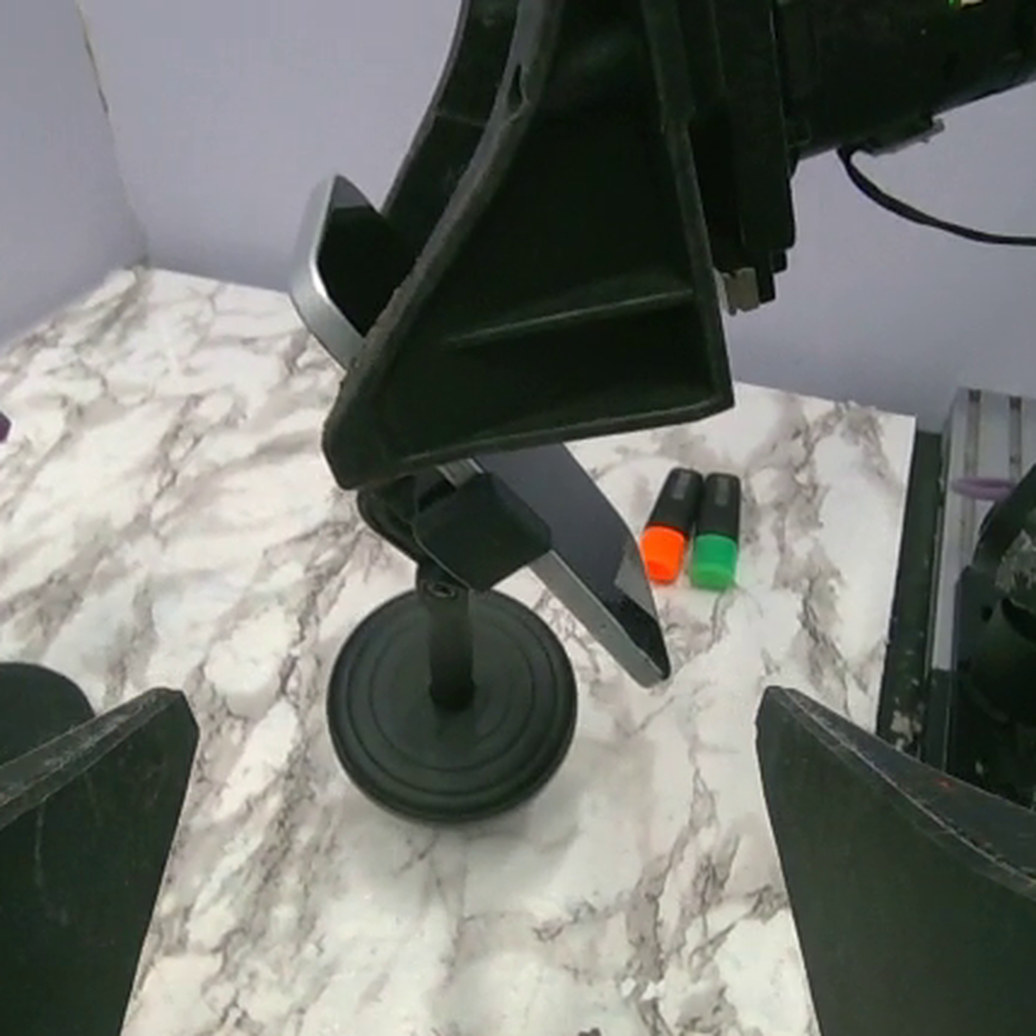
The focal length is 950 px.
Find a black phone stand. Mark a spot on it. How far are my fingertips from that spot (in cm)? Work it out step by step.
Where the fingertips would meet: pixel (474, 711), depth ≈ 14.9 cm
Black phone stand: pixel (452, 694), depth ≈ 40.9 cm
Ahead = object depth - fingertip depth = 40.9 - 14.9 = 26.0 cm
Right of the fingertips ≈ -2.1 cm
Down from the fingertips ≈ 2.5 cm
Straight-line distance = sqrt(ahead^2 + right^2 + down^2) = sqrt(26.0^2 + (-2.1)^2 + 2.5^2) = 26.2 cm
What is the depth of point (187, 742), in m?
0.149
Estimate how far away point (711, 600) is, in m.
0.564
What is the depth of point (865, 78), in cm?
17.8
